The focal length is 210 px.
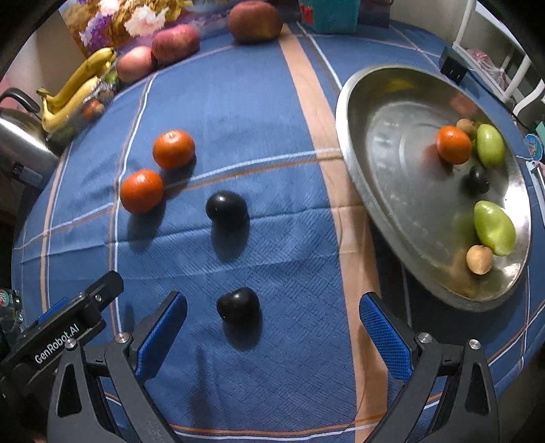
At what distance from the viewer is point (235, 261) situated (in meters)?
0.142

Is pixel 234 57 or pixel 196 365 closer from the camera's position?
pixel 196 365

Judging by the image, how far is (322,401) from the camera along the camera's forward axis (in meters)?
0.111

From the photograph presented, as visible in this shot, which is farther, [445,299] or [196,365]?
[196,365]

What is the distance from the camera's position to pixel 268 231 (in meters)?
0.143

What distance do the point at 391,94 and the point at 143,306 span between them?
0.301 m

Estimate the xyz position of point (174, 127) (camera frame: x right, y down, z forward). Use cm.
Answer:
(-10.0, -11.0, 18.0)

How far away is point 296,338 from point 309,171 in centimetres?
11.8

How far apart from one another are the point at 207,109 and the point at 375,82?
0.548ft

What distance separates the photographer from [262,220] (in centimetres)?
14.5

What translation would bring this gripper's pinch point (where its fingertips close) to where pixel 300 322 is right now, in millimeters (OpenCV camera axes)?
(18, 21, -2)

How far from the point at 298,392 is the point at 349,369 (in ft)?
0.128

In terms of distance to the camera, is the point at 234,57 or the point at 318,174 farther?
the point at 234,57

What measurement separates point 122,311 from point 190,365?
8.1 cm

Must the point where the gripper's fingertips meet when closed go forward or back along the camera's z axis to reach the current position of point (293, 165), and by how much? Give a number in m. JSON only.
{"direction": "forward", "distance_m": 0.022}

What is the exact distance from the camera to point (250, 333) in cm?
13.0

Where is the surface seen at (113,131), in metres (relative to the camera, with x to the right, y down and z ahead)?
(-0.221, -0.145, 0.204)

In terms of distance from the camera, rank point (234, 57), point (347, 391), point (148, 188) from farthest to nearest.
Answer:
1. point (234, 57)
2. point (148, 188)
3. point (347, 391)

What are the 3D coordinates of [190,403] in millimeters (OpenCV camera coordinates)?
(-66, 139, 119)

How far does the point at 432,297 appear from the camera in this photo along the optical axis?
11.6 centimetres

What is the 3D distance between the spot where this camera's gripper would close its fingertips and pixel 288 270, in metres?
0.018

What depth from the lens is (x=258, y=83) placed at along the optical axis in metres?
0.177

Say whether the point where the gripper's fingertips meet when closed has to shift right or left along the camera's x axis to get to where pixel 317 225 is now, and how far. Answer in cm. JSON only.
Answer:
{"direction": "right", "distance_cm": 3.0}

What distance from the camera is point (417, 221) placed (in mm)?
131

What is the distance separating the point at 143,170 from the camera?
5.54 inches

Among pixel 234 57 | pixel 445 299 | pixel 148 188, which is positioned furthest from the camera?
pixel 234 57

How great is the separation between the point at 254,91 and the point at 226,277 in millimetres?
177
